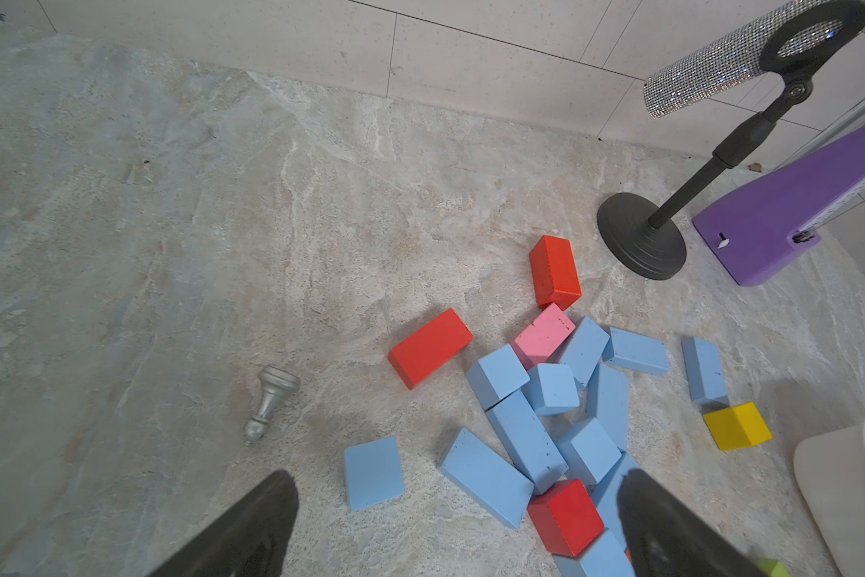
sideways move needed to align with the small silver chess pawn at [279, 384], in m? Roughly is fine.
0.10m left
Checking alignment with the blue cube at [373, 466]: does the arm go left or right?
left
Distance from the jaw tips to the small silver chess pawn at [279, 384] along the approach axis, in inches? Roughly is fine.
3in
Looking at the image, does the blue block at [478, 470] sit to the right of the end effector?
yes
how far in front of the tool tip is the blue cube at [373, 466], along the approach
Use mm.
60mm
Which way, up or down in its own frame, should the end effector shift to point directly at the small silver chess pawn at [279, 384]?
down
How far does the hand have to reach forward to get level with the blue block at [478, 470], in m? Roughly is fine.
0.08m
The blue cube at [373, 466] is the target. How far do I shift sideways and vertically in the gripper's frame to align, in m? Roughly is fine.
0.05m left, 0.07m down
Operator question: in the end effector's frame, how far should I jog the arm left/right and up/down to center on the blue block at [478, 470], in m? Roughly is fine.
0.01m right, 0.10m down
